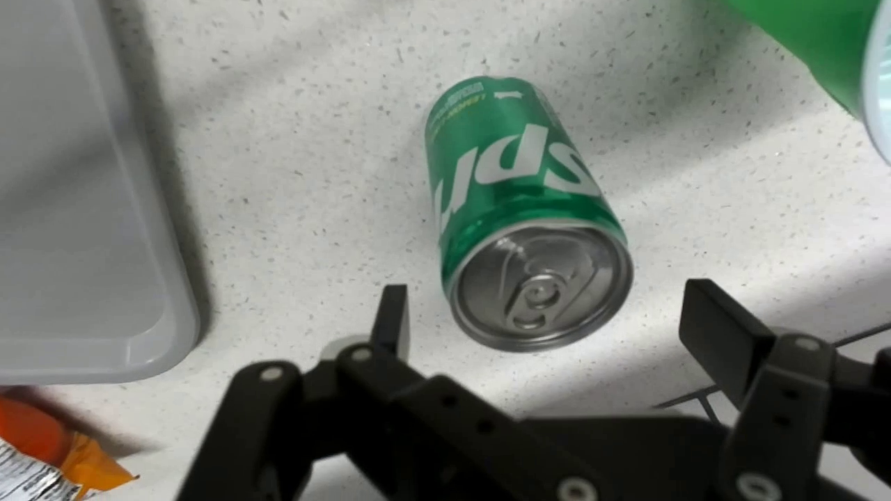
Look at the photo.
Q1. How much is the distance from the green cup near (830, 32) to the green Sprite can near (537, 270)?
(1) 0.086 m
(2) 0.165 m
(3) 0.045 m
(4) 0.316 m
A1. (1)

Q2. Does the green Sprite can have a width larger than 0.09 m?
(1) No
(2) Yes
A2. (1)

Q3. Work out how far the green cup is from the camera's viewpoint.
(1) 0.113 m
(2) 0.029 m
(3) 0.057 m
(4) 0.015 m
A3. (1)

